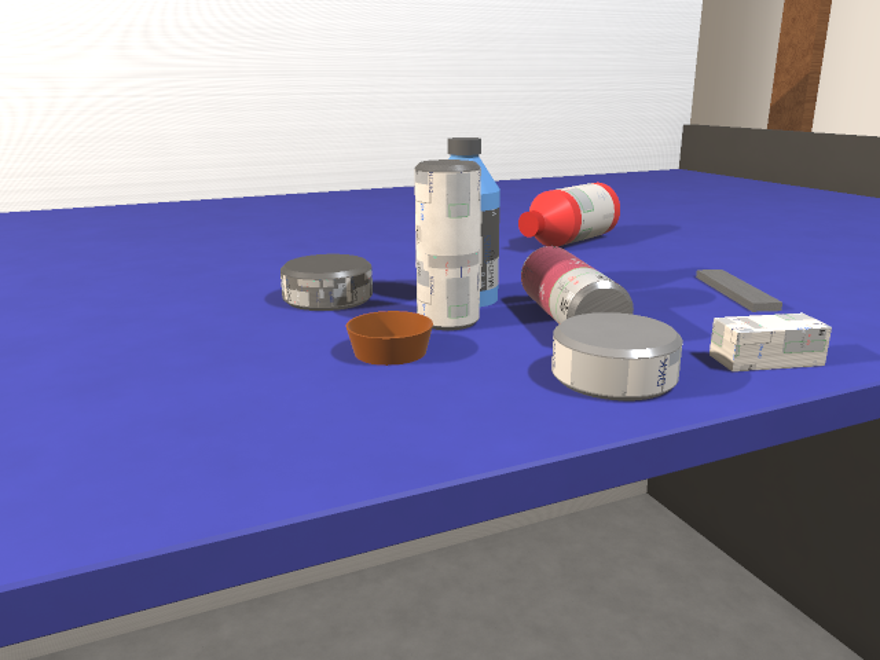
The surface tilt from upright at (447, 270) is 0°.
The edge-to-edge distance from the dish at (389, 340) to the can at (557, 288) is 9.9 cm.
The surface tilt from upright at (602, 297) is 0°.
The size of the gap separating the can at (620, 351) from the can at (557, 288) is 1.1 cm.
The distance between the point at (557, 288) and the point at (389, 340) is 14.7 cm.
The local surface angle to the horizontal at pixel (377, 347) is 76°.
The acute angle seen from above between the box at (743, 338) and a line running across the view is 8°.
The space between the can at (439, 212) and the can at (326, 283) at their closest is 6.6 cm.
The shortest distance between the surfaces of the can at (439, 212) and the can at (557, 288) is 4.9 cm.
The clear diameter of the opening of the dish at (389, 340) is 6.2 cm.
